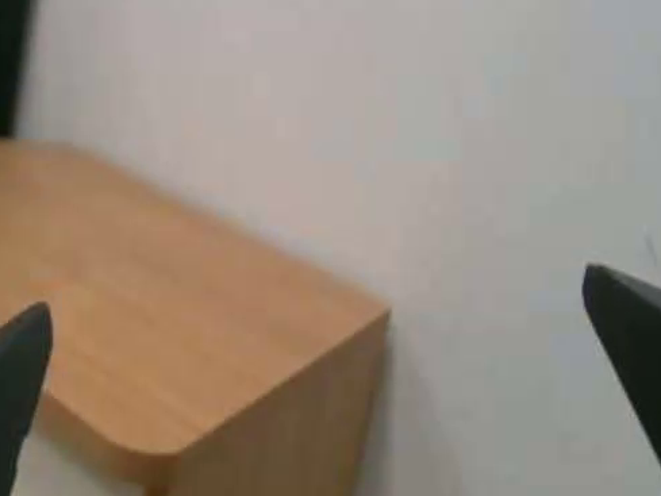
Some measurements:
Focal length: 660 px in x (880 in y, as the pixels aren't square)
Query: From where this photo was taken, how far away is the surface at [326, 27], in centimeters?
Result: Approx. 59.6cm.
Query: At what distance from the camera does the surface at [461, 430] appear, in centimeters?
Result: Approx. 57.8cm.
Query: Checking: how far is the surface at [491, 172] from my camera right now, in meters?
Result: Approx. 0.551m.
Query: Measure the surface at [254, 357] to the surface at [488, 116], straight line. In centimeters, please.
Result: Approx. 26.0cm.
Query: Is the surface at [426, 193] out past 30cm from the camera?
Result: Yes.
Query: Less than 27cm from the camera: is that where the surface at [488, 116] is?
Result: No.
